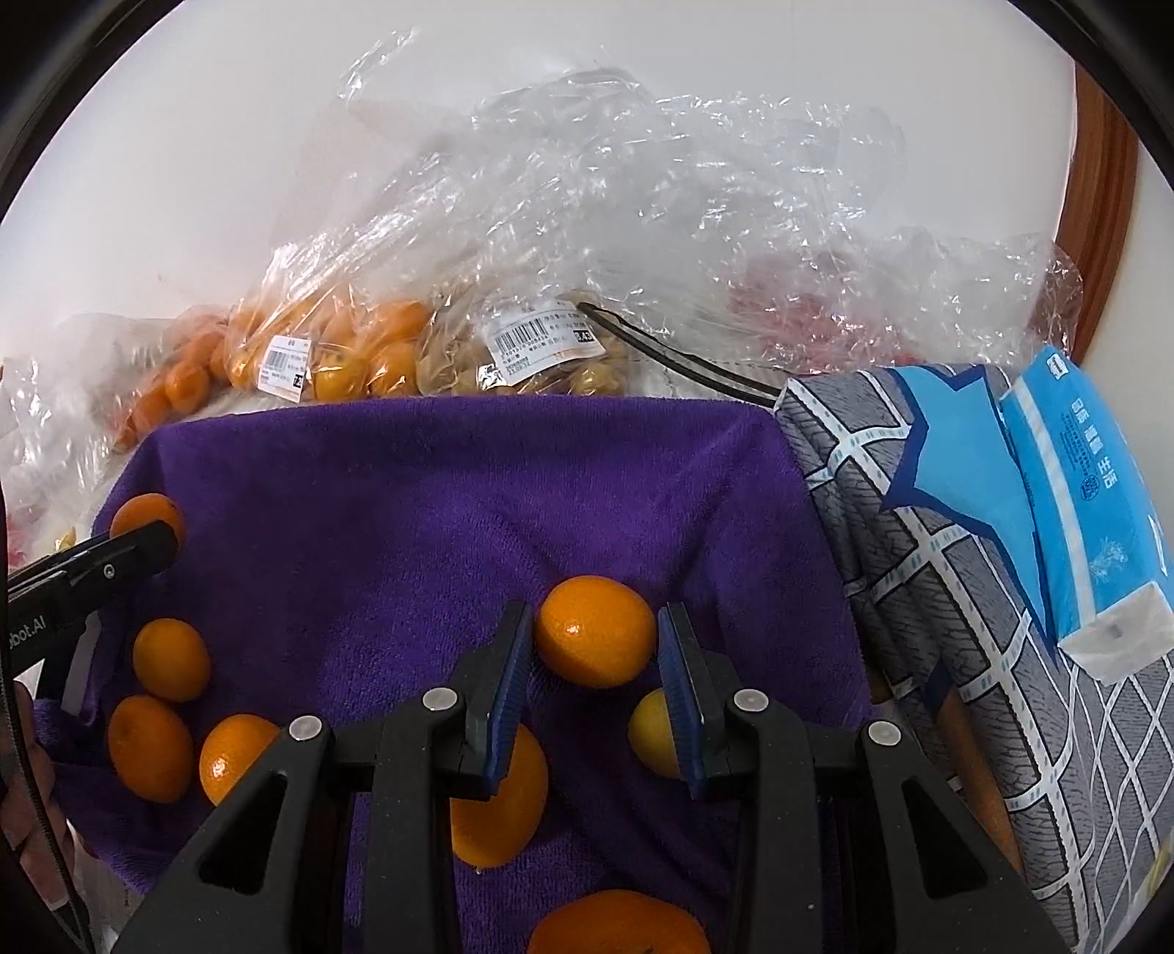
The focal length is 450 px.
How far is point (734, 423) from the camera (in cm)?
15.9
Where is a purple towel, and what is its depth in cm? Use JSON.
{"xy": [360, 544], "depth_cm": 16.1}
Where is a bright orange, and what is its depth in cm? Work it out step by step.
Position in the image: (596, 630)
Endpoints: (577, 684), (614, 581)
Size in pixels = sqrt((614 - 577)^2 + (684 - 581)^2) = 109 px
Physical size: about 2.9 cm
Depth = focal length * physical size / size in pixels = 450 * 2.9 / 109 = 12.0 cm
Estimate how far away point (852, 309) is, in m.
0.214
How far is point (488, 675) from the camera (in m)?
0.084
